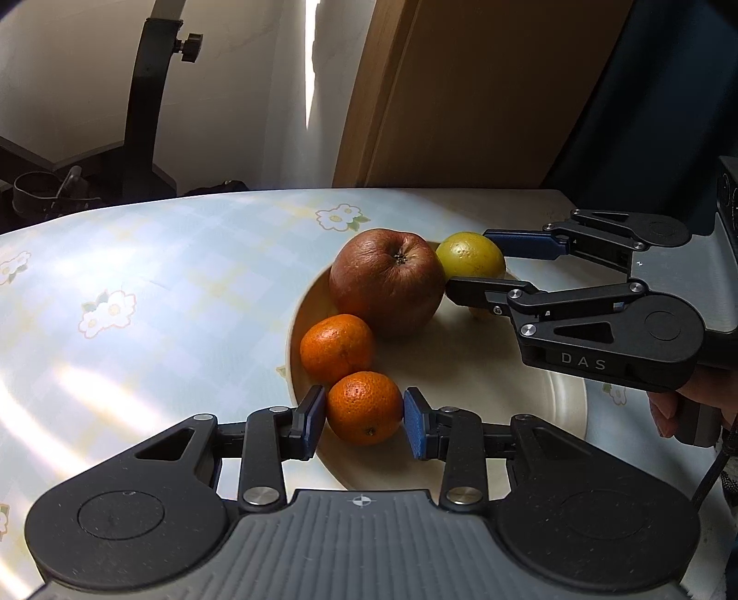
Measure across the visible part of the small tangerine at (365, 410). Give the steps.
Actual span ≈ 3.5 cm
Endpoints: (365, 371), (365, 445)
Span in pixels = 445 - 371 = 74 px
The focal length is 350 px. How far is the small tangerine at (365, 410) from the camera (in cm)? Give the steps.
Depth = focal length * actual span / span in pixels = 350 * 3.5 / 74 = 16.6 cm
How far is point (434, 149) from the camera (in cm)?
35.0
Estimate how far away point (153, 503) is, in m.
0.052
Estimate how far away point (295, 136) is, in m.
0.578
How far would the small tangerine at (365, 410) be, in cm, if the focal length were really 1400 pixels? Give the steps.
Depth = focal length * actual span / span in pixels = 1400 * 3.5 / 74 = 66.2 cm
